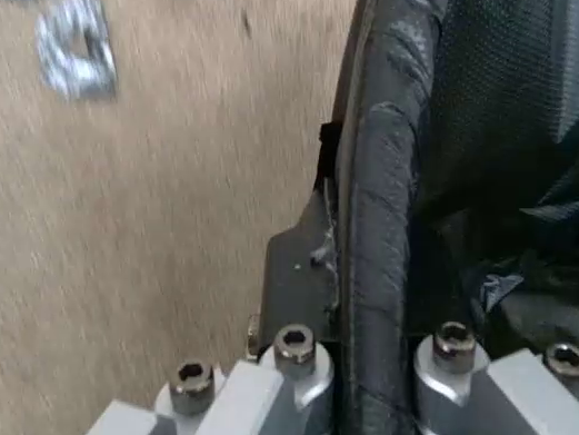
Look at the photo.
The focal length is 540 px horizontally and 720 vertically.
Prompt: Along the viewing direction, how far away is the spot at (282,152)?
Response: 16.2 inches

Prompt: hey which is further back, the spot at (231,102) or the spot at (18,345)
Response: The spot at (231,102)

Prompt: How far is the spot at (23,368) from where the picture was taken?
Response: 12.6 inches

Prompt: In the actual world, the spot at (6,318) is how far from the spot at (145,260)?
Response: 3.3 inches

